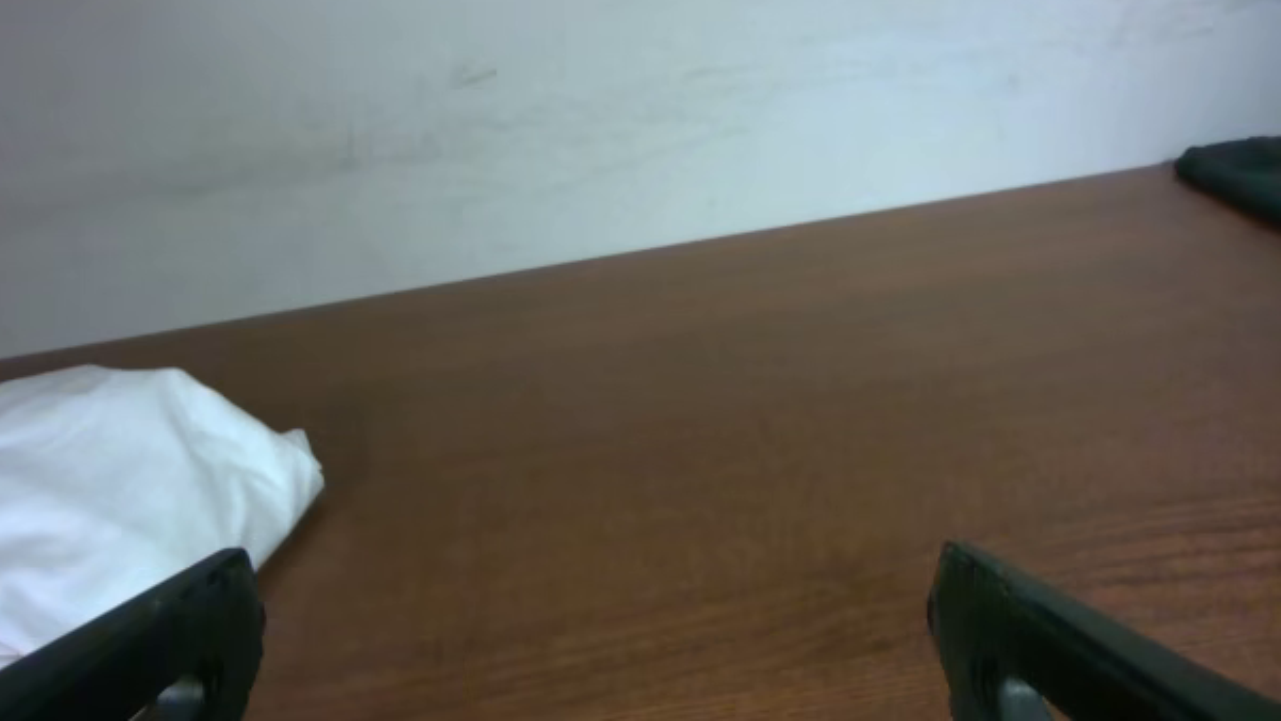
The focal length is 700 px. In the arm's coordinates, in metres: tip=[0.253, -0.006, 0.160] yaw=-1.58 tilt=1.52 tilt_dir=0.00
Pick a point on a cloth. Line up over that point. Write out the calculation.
Cloth: at (99, 474)
Where the gripper would land: below the image
Gap right in the image ≈ -0.242 m
Gap up in the image ≈ 0.172 m
Image right, in the arm's axes = (cos(yaw), sin(yaw)) = (cos(-1.58), sin(-1.58)) = (-0.009, -1.000)
Image up, in the arm's axes = (-sin(yaw), cos(yaw)) = (1.000, -0.009)
Move = gap right * image right + gap up * image up = -0.242 * (-0.009, -1.000) + 0.172 * (1.000, -0.009) = (0.174, 0.240) m
New position = tip + move = (0.253, -0.006) + (0.174, 0.240) = (0.427, 0.234) m
Length of the move = sqrt(0.174^2 + 0.240^2) = 0.296 m
Already lined up (within 0.02 m)? 0.296 >= 0.02, so no
